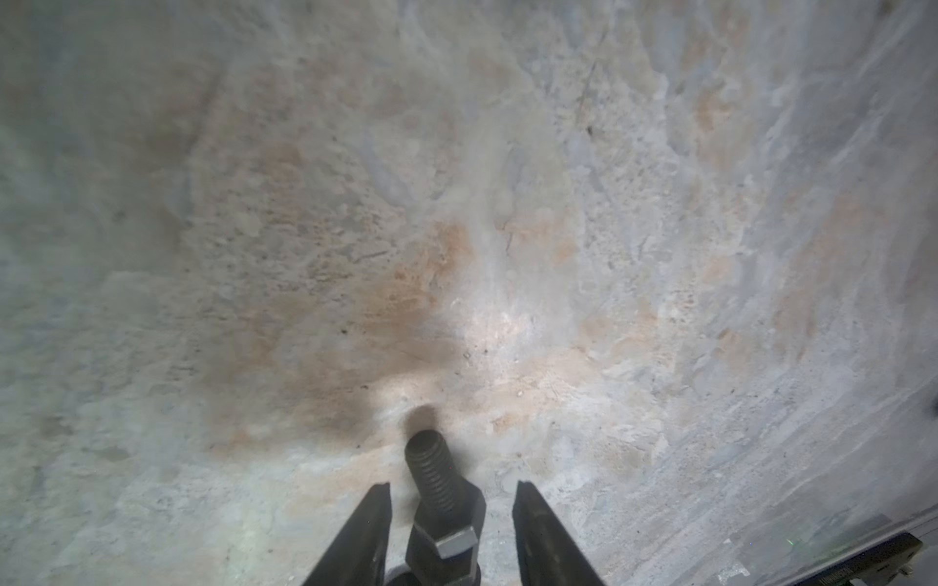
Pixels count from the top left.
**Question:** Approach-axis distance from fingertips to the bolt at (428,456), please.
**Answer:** About 11 mm.

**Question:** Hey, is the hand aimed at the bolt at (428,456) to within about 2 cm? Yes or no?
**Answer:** Yes.

